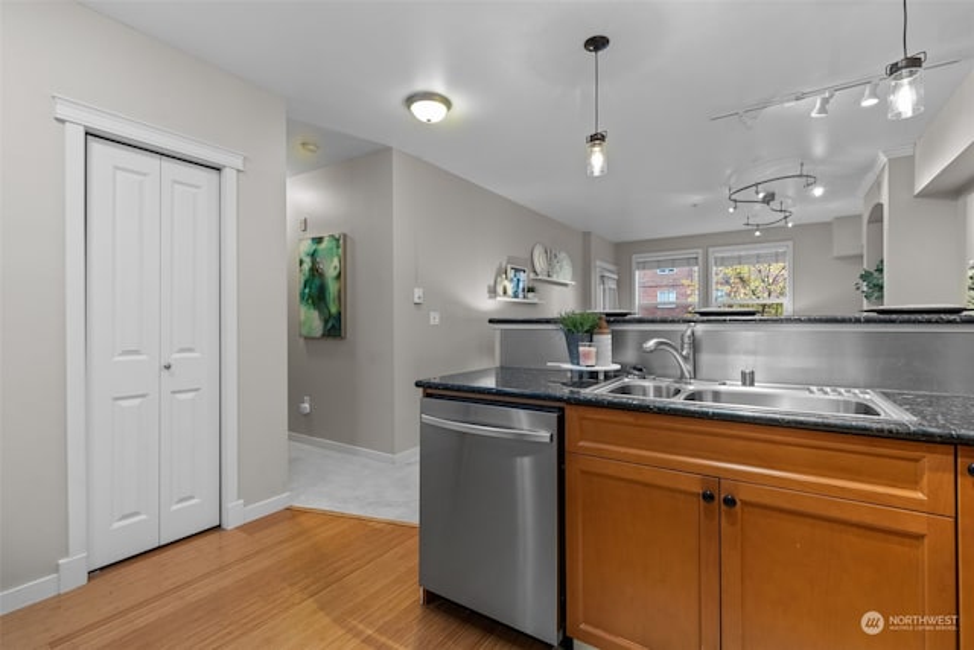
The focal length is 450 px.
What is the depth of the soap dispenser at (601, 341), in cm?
191.9
